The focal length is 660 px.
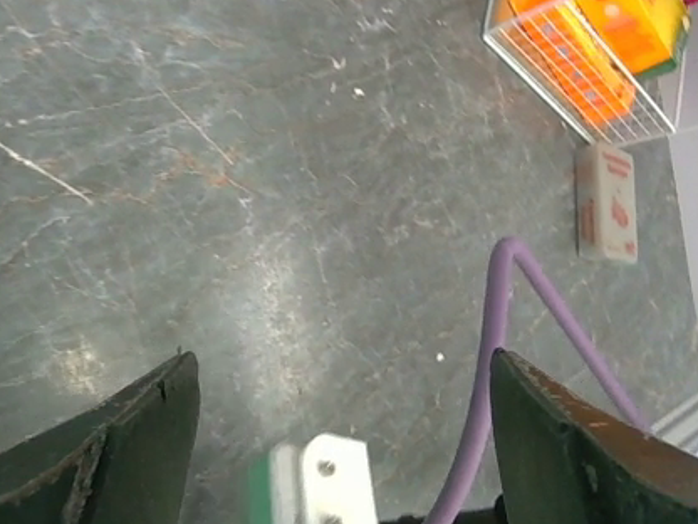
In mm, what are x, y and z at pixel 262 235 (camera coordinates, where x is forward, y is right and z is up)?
(405, -53, 16)

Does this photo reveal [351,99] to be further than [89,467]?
Yes

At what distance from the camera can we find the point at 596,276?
65.3 centimetres

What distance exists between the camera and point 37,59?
0.329 m

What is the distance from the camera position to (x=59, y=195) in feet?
1.080

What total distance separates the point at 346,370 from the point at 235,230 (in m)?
0.120

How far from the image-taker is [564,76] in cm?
59.7

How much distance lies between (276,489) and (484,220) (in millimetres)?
371

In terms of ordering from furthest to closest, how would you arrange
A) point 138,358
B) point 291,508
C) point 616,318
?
1. point 616,318
2. point 138,358
3. point 291,508

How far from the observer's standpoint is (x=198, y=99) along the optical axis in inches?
15.16

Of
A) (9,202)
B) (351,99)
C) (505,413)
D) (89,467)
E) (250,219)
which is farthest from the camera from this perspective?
(351,99)

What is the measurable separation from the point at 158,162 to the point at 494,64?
334 millimetres

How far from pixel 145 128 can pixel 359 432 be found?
0.235m

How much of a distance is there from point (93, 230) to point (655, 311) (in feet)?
2.025

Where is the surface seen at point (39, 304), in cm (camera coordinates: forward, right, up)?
(31.8, -15.0, -2.1)

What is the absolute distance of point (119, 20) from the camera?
1.177ft

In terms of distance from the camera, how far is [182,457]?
0.414 feet

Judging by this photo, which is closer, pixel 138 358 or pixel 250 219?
pixel 138 358

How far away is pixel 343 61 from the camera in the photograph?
1.512 feet

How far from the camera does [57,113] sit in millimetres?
333

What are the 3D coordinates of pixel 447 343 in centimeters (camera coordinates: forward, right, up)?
(50.3, 7.5, -6.2)

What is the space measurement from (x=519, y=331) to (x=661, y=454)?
0.491 metres

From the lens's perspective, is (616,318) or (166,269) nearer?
(166,269)
